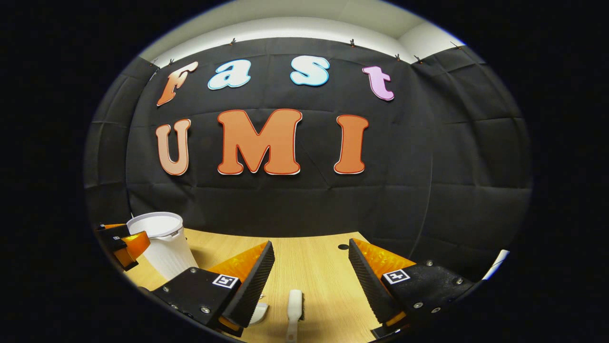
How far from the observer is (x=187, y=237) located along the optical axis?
528 mm

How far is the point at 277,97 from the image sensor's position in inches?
19.62

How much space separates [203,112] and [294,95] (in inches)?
14.62

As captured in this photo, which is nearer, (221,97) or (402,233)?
(221,97)

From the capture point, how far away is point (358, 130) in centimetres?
56.7

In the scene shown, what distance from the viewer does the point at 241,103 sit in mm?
481

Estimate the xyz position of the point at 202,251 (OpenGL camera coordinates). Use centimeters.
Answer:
(-43.5, -36.5, -45.4)

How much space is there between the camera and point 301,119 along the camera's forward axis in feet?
1.742

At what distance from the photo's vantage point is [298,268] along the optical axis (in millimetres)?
437

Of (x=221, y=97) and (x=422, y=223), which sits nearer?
(x=221, y=97)

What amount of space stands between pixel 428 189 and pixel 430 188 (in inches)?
0.54

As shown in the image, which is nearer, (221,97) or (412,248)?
(221,97)

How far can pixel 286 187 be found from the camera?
0.589 meters

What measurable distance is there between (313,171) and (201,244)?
0.632 m

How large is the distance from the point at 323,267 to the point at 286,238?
0.255m

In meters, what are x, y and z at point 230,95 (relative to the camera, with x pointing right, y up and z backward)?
(-0.293, 0.357, -0.464)

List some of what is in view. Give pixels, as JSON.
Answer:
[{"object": "small broom", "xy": [295, 307]}]

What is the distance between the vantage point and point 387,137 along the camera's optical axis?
595mm
